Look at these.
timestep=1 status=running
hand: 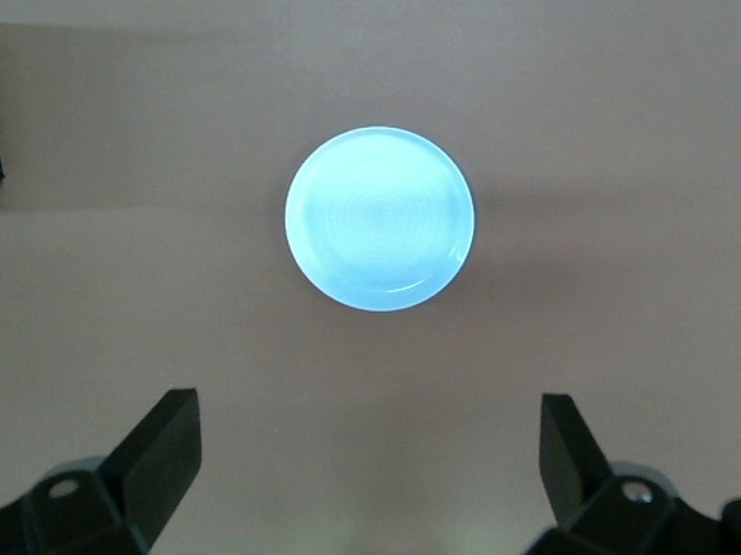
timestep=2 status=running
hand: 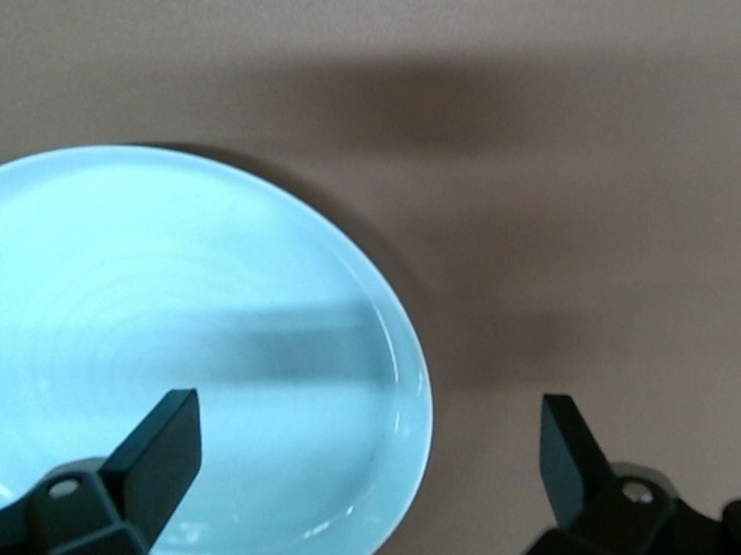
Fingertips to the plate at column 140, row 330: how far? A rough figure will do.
93 millimeters

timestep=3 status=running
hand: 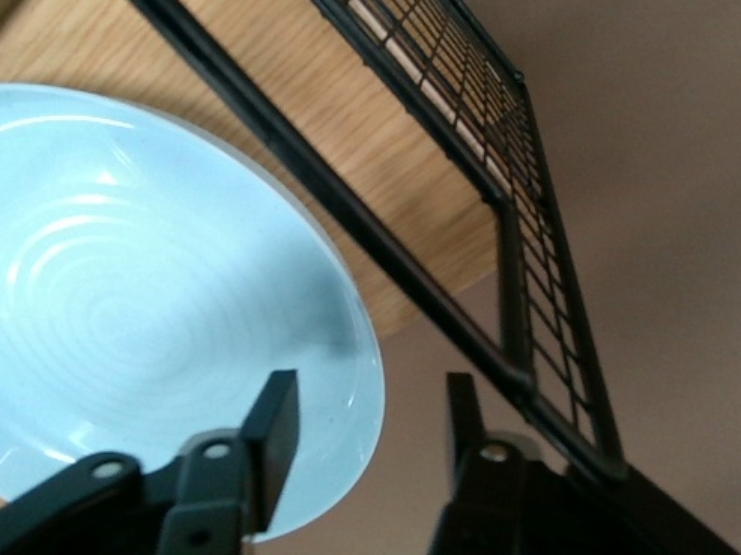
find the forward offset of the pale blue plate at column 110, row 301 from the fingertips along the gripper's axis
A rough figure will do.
31 millimeters

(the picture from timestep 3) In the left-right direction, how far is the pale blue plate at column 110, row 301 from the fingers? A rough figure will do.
Left: 90 millimeters

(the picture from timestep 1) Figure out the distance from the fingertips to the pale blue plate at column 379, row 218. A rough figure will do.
425 millimeters

